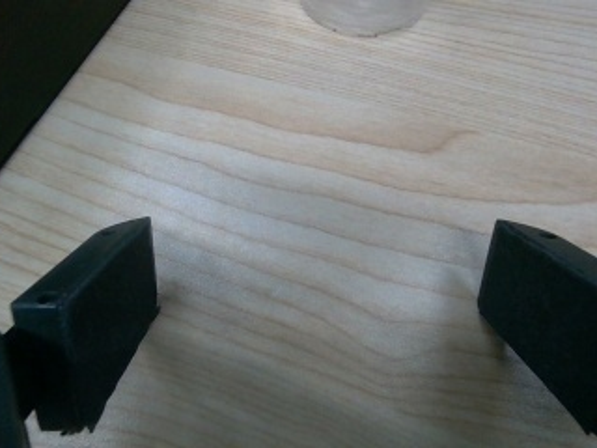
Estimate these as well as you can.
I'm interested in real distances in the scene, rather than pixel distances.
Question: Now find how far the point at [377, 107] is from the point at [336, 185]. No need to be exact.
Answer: 3 cm

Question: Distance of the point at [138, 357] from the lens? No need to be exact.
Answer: 9 cm

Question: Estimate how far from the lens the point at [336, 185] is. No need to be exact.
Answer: 12 cm

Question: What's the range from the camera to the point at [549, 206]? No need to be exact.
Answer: 12 cm

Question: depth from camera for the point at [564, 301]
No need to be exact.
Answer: 7 cm

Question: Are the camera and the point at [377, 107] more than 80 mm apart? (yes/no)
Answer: Yes

